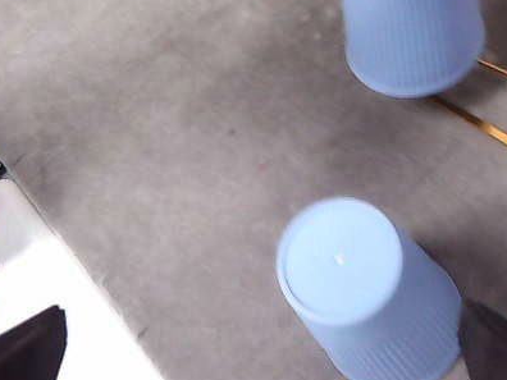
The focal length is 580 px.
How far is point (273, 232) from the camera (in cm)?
39.1
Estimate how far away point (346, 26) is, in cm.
33.4
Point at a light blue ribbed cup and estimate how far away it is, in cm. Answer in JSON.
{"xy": [375, 302], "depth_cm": 23.8}
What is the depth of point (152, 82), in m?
0.499
